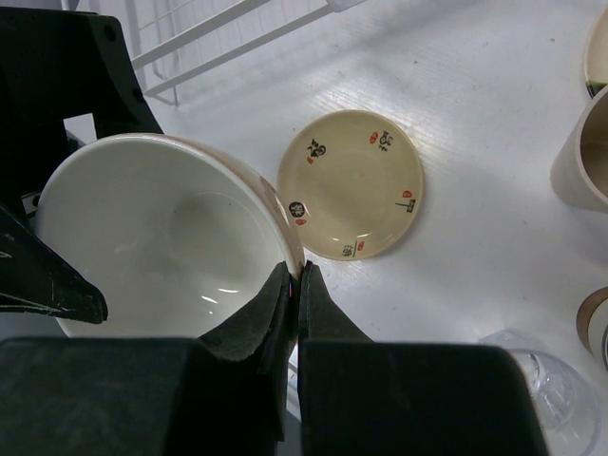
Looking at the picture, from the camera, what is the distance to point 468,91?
353 mm

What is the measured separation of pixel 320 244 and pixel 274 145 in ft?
0.420

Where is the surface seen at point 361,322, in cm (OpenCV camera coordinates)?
(5.2, 10.0, 38.8)

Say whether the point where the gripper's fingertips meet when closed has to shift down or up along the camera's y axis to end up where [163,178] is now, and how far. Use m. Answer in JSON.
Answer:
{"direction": "up", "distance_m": 0.040}

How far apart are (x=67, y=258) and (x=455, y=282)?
31.3cm

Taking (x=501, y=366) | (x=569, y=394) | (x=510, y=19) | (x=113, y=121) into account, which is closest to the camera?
(x=501, y=366)

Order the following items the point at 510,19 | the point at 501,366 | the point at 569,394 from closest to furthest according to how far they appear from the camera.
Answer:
the point at 501,366 < the point at 569,394 < the point at 510,19

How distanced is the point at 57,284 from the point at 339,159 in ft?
0.989

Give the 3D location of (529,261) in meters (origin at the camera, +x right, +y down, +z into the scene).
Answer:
(0.195, 0.032, 0.332)

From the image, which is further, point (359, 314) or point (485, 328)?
point (359, 314)

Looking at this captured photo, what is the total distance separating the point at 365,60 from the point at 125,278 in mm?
325

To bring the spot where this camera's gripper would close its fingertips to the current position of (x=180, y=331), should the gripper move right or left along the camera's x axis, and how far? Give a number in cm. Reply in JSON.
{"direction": "left", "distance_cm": 6.0}

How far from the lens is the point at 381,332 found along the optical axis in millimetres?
380

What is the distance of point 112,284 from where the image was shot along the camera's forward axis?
17.6 cm

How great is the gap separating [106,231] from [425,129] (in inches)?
11.85

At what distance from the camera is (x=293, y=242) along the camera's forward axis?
13.7 cm

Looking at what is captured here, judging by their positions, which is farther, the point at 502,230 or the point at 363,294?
the point at 363,294

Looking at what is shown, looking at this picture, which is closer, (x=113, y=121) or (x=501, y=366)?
(x=501, y=366)

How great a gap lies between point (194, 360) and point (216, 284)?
16.5 cm

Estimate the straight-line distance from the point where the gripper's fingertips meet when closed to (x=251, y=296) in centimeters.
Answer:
5.1

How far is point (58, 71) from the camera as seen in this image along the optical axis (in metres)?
0.185

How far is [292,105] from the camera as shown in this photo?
42.1cm

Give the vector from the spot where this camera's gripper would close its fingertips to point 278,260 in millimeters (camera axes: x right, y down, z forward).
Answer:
(-10, -2, 29)

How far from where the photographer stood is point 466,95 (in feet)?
1.159

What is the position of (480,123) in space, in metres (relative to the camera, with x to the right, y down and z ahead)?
(0.159, -0.097, 0.349)

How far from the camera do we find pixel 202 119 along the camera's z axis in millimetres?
467

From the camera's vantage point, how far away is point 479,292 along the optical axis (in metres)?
0.347
